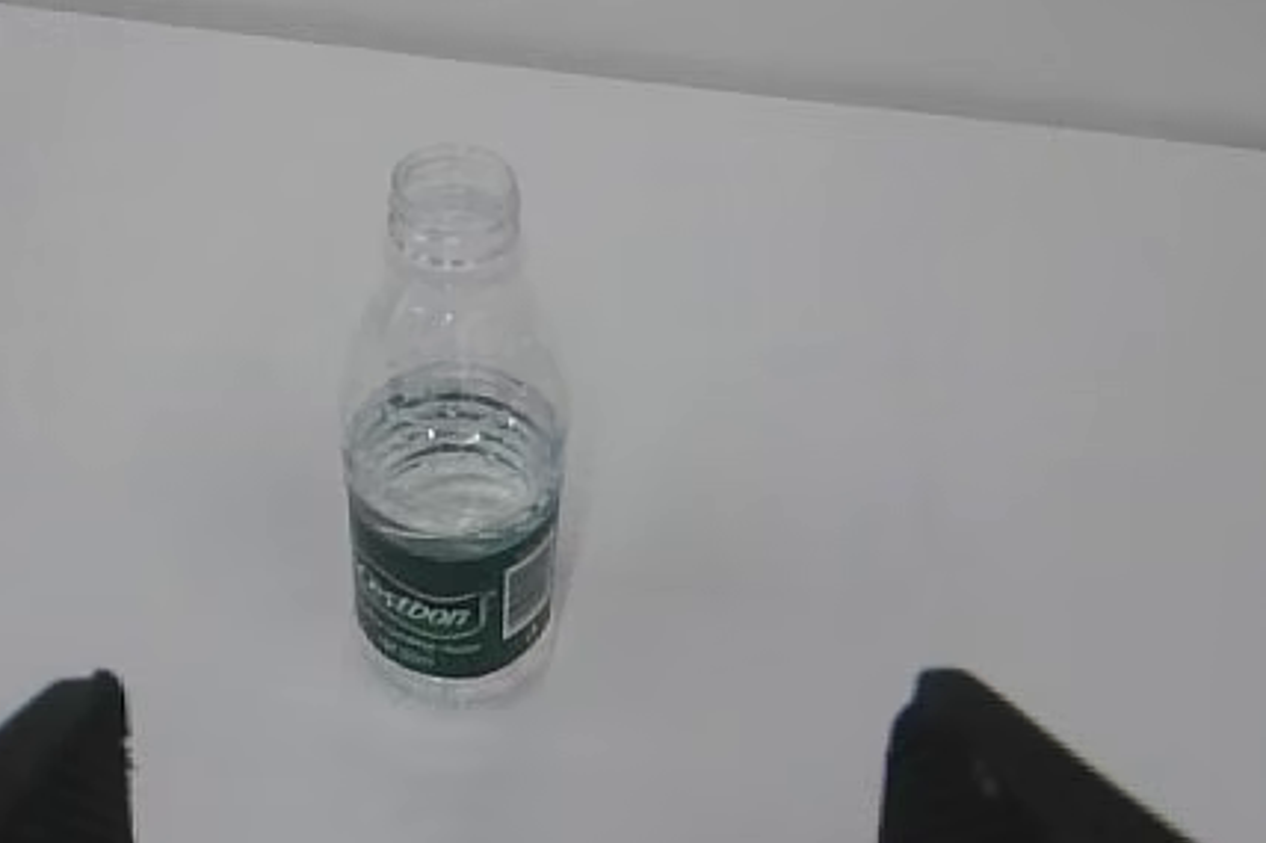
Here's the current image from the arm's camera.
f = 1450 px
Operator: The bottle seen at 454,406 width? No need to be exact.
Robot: Somewhere near 5 cm.
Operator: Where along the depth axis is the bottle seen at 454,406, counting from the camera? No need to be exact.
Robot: Somewhere near 35 cm.
